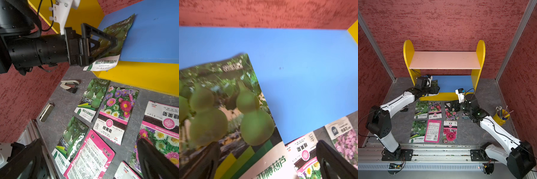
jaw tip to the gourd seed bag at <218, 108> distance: 71 mm.
